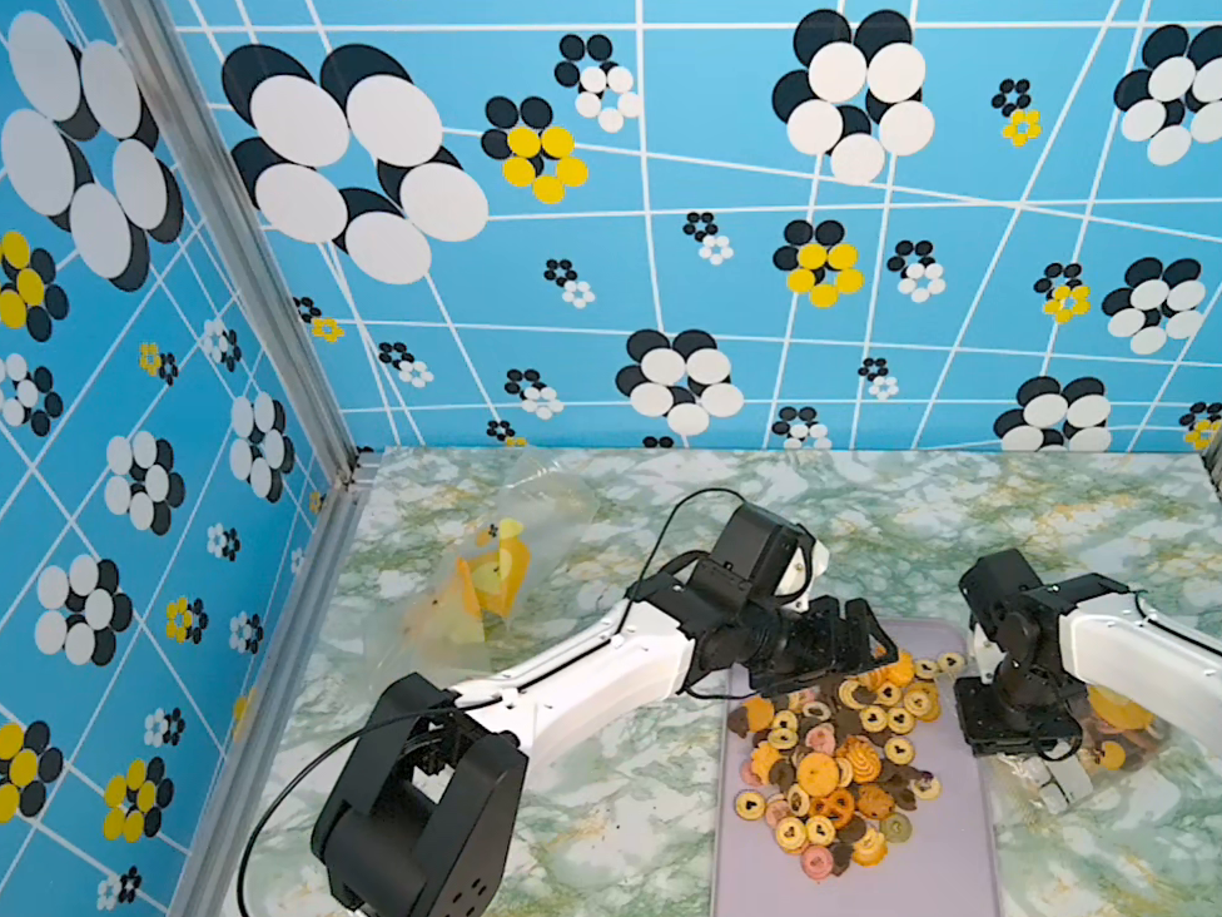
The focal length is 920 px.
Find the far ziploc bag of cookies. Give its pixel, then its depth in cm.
(516, 566), 102.6 cm
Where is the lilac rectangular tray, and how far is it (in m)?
(771, 911), 0.854 m
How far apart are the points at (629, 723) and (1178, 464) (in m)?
0.807
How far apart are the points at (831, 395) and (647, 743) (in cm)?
51.5
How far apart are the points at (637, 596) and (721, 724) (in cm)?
35.3
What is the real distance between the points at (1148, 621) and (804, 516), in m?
0.573
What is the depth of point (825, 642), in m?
0.779
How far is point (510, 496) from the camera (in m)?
1.081
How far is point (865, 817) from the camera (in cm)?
90.4
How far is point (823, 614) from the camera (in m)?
0.790
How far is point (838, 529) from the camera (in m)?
1.161
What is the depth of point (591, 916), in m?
0.861
